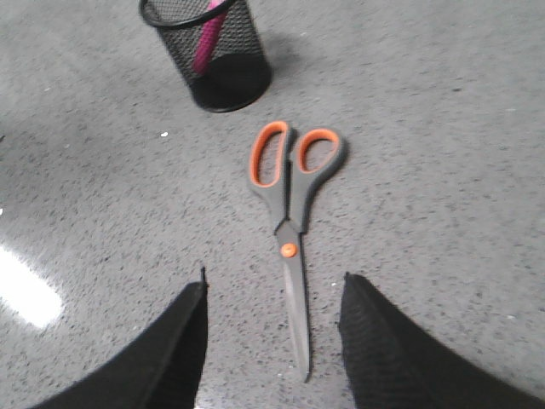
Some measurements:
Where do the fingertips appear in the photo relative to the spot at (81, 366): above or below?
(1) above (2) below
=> 1
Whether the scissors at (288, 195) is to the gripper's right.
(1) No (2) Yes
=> 2
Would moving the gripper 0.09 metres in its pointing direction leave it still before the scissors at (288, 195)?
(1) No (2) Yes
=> 2
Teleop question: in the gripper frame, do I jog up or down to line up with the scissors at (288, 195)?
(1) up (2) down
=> 2
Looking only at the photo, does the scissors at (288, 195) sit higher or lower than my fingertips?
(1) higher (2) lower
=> 1
